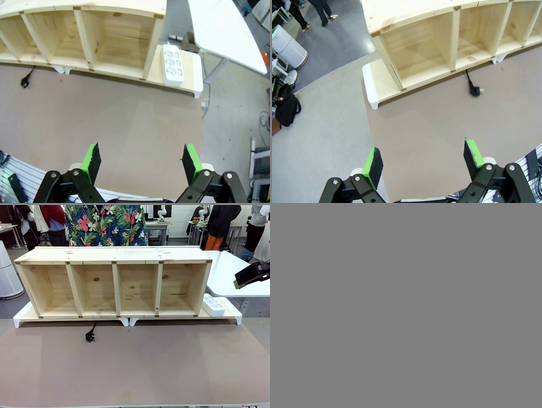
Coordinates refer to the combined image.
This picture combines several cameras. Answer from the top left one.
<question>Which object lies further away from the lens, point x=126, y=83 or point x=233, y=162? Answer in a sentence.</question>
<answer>Point x=233, y=162 is the farther one.</answer>
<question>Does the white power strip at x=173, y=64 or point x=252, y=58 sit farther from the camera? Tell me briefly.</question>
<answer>Looks like point x=252, y=58.</answer>
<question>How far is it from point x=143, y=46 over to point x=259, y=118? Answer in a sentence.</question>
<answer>My estimate is 205.9 cm.</answer>
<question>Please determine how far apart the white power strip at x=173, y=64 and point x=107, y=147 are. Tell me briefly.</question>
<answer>Looks like 38.0 cm.</answer>
